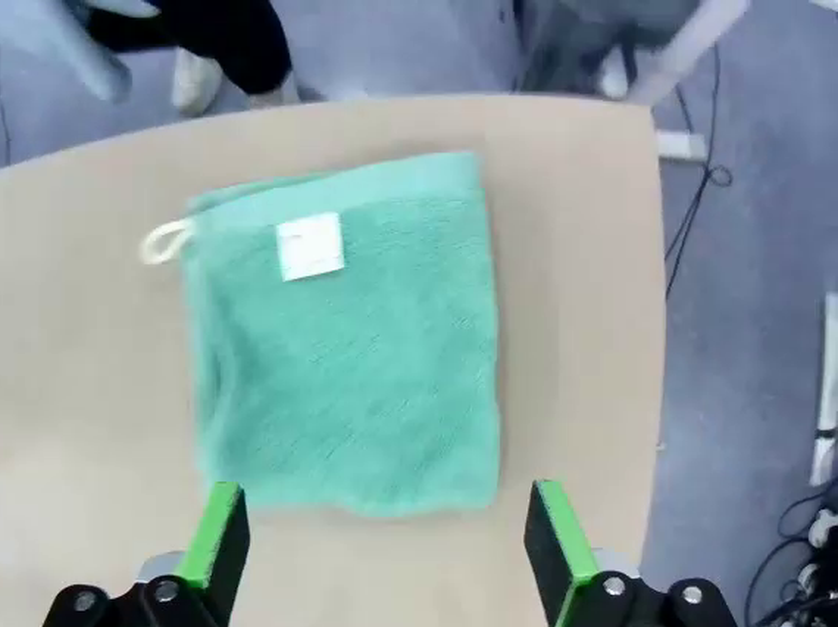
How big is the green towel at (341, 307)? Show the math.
True size ~ 18.5 cm
Opposite edges: (329, 172), (360, 514)
Size in the image = sqrt((360 - 329)**2 + (514 - 172)**2) = 343 px
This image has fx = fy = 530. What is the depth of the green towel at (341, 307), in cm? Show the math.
Depth = focal length * true size / size in the image = 530 * 18.5 / 343 = 28.6 cm
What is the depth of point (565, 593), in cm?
9.9
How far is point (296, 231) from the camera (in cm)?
27.8
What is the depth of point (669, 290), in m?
1.091
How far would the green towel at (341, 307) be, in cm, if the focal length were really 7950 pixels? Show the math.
Depth = focal length * true size / size in the image = 7950 * 18.5 / 343 = 428.8 cm
